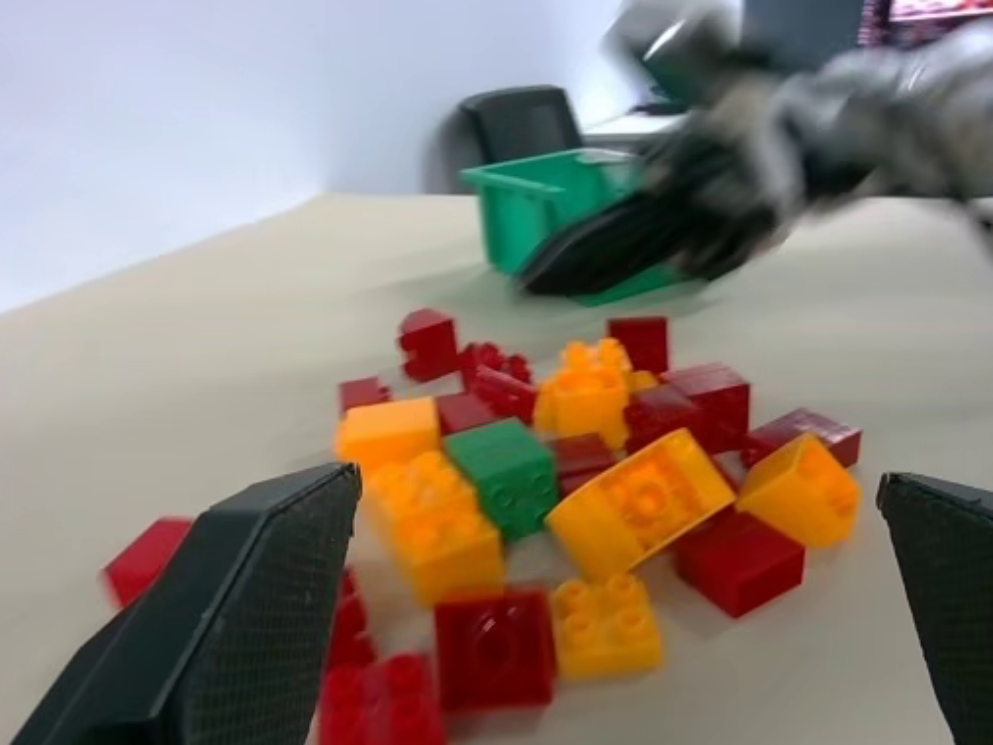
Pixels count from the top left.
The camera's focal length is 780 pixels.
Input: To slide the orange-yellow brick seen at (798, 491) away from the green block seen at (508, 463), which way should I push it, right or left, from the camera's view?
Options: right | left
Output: right
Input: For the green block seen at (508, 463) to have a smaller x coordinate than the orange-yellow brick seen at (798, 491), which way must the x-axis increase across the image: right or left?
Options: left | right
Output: right
